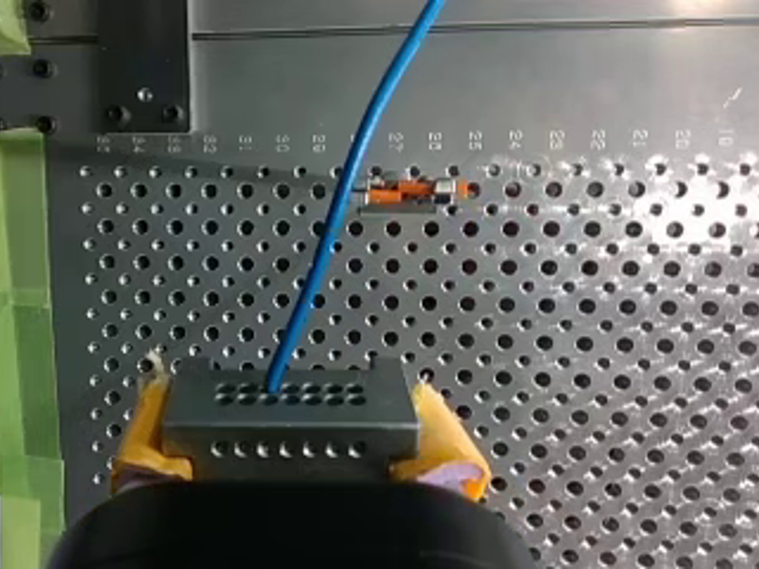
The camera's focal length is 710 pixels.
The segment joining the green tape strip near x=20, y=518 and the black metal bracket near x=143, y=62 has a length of 0.279m.
